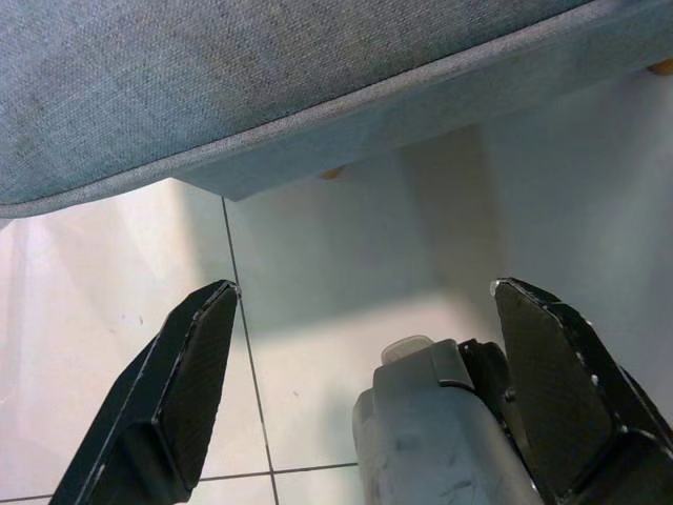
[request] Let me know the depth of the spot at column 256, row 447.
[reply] 50.9 centimetres.
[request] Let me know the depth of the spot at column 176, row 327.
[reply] 8.4 centimetres.
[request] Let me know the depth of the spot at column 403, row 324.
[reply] 46.7 centimetres.
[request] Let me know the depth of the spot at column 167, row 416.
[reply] 7.0 centimetres.
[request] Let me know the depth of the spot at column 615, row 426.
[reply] 6.7 centimetres.
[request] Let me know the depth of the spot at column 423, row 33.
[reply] 14.7 centimetres.
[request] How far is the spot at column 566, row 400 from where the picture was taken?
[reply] That's 8.0 centimetres.
